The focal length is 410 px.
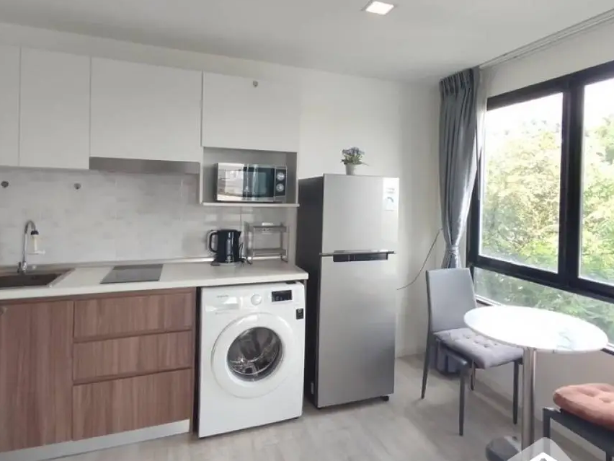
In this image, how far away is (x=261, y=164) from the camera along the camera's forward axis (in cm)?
297

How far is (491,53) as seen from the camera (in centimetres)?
277

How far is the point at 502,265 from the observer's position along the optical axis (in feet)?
10.1

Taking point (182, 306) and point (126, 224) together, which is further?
point (126, 224)

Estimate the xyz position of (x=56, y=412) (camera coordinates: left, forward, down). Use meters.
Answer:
(1.30, 2.36, 0.94)

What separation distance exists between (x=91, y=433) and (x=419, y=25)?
9.68ft

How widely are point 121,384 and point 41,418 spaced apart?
39 centimetres

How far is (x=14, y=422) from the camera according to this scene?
91.1 inches

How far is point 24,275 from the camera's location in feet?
8.84

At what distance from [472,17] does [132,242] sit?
260 centimetres

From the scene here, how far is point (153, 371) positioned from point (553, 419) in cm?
213

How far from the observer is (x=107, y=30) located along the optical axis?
266 centimetres

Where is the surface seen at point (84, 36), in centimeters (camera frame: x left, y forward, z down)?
(144, 277, -128)

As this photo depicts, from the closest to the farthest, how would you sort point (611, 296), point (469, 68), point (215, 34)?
1. point (611, 296)
2. point (215, 34)
3. point (469, 68)

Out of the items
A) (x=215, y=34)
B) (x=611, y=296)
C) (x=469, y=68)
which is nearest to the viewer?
(x=611, y=296)

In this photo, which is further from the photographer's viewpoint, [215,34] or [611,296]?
[215,34]

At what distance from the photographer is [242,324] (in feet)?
8.27

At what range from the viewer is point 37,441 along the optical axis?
7.72 ft

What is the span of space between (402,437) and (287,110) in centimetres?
225

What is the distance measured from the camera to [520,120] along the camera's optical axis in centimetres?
289

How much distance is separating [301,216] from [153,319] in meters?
1.21

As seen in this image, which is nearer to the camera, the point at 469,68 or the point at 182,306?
the point at 182,306

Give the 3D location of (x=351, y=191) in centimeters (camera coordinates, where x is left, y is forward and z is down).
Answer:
(-31, 274, -27)
